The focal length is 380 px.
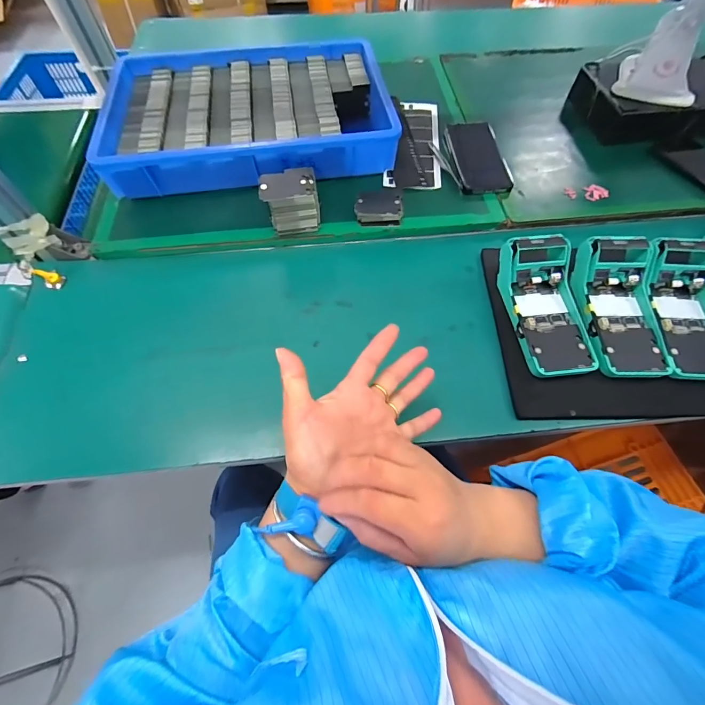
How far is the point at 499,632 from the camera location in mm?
217

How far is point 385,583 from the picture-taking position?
0.761 ft

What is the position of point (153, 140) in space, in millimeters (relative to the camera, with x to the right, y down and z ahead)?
(-290, -312, 541)

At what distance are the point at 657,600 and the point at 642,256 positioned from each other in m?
0.386

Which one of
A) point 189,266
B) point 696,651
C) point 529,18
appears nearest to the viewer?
point 696,651

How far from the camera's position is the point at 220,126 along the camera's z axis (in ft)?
1.834

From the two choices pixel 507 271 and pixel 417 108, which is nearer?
pixel 507 271

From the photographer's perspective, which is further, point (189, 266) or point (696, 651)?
point (189, 266)

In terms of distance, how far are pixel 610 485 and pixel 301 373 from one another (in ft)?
0.882

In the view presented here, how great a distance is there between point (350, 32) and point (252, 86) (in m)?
1.723

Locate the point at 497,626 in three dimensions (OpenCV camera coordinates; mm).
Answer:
(83, 156, 219)

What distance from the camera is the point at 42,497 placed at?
107.7 centimetres

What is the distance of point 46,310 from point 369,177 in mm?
492

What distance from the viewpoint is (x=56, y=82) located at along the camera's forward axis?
1523 mm

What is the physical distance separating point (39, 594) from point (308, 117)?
124.9 cm

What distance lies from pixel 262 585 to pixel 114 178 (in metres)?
0.554

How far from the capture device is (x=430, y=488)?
0.815 feet

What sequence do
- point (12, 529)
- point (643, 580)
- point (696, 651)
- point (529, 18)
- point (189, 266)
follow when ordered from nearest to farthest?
point (696, 651) → point (643, 580) → point (189, 266) → point (12, 529) → point (529, 18)

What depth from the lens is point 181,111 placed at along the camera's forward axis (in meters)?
0.579

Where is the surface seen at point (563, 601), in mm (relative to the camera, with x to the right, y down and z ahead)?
(123, 144, 222)

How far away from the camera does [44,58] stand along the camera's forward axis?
4.832ft

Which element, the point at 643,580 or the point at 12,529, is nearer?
the point at 643,580

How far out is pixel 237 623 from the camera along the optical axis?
0.274 metres
